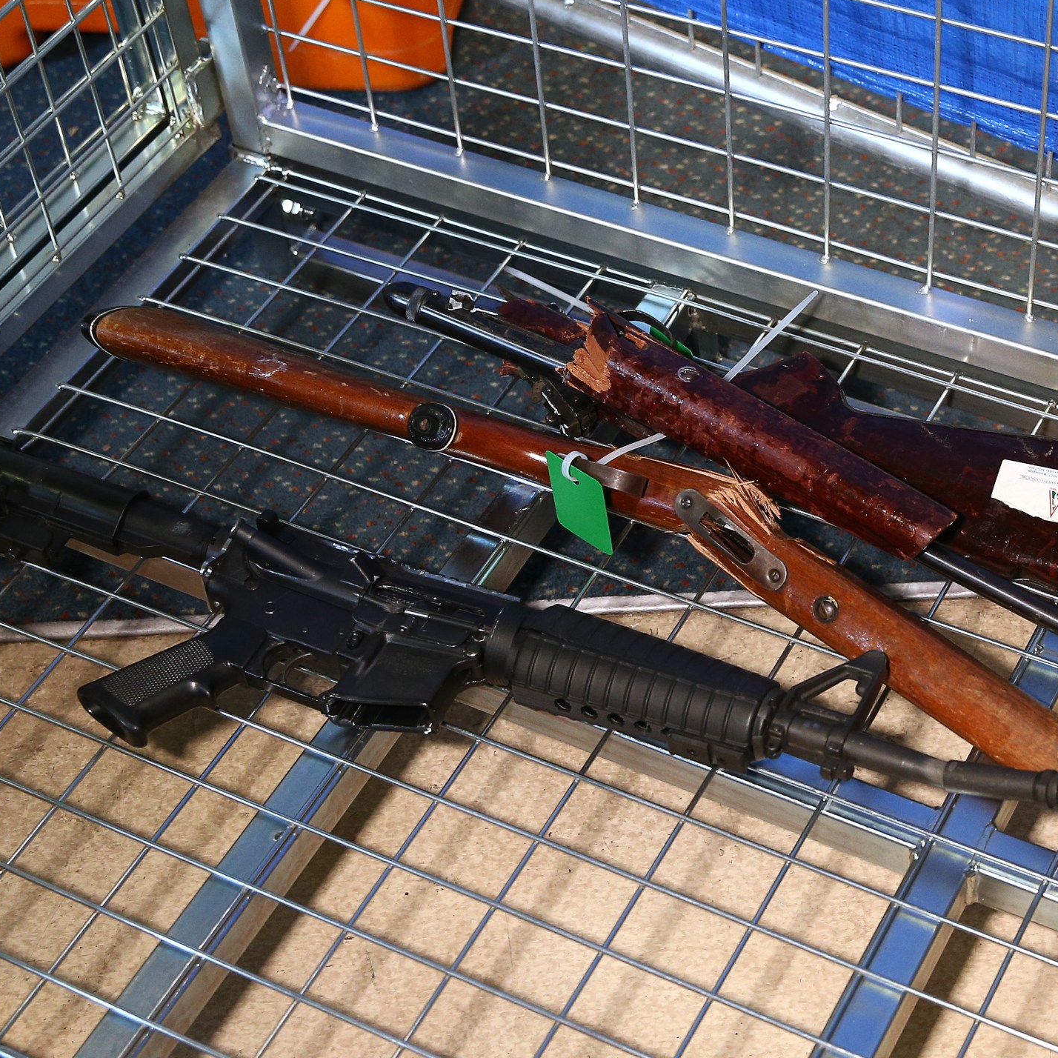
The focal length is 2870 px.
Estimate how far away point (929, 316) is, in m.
1.977
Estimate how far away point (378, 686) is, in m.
1.754
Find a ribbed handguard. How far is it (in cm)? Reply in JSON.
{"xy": [636, 687], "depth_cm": 172.2}
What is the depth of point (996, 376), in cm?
199.3
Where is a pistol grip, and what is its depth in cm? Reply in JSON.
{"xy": [171, 681], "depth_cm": 177.9}
